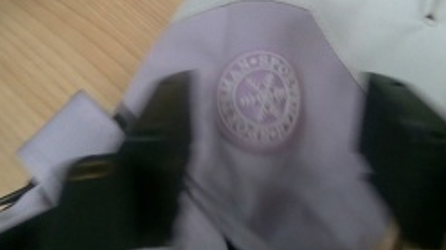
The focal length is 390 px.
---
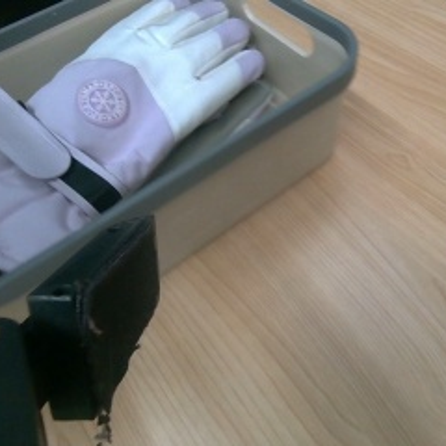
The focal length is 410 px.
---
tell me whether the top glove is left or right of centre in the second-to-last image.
right
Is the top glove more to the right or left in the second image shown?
left
